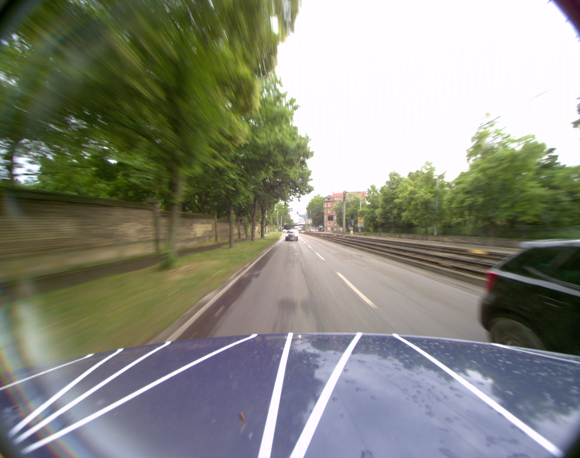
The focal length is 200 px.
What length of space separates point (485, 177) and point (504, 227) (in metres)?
8.26

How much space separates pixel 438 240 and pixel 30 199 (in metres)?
33.1

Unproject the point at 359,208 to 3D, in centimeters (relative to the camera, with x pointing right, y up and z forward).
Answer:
(2015, 657, 6026)

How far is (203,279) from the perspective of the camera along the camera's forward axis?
5.98 meters

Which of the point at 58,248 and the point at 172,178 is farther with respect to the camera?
the point at 58,248

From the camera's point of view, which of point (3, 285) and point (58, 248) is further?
point (58, 248)

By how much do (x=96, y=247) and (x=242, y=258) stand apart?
5.54 m

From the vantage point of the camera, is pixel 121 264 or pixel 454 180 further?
pixel 454 180

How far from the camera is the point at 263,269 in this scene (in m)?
8.33

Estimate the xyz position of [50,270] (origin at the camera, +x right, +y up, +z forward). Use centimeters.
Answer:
(-743, -120, 627)

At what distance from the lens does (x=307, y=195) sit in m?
22.7

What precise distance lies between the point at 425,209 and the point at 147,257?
32.7m

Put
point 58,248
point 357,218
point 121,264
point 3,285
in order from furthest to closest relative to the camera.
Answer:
point 357,218 > point 121,264 > point 58,248 > point 3,285

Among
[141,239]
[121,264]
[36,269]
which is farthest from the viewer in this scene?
[141,239]

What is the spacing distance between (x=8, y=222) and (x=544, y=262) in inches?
416

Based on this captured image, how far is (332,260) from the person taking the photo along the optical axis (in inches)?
421

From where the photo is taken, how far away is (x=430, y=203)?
29.6 metres

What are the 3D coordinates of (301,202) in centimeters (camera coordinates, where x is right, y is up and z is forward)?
(143, 410, 2882)

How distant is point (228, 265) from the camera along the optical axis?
26.9ft

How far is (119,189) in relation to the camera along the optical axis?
23721mm

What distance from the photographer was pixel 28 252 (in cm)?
579

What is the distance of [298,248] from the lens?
55.6 ft

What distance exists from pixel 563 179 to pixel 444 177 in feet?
43.3
